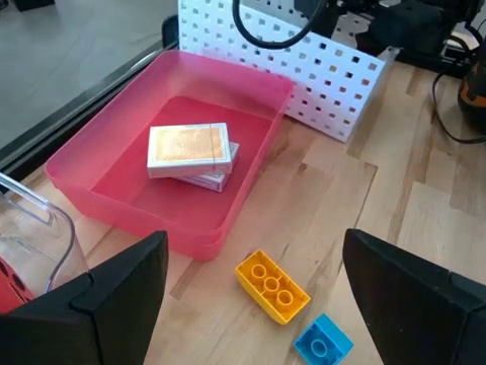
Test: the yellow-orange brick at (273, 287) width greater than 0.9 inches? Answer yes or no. Yes.
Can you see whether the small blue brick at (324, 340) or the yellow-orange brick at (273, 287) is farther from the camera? Farther: the yellow-orange brick
